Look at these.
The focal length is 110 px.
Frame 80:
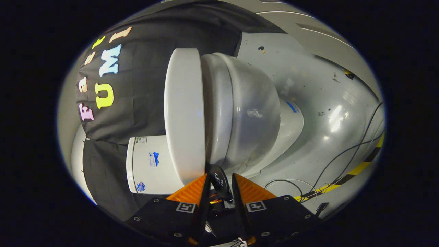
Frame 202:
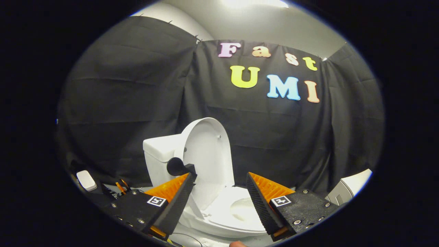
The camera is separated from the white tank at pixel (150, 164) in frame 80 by 38.1 centimetres.
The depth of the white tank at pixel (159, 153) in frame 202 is 21.2 centimetres.
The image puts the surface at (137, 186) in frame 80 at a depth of 28.7 centimetres.
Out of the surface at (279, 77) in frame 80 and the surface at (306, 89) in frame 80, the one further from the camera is the surface at (279, 77) in frame 80.
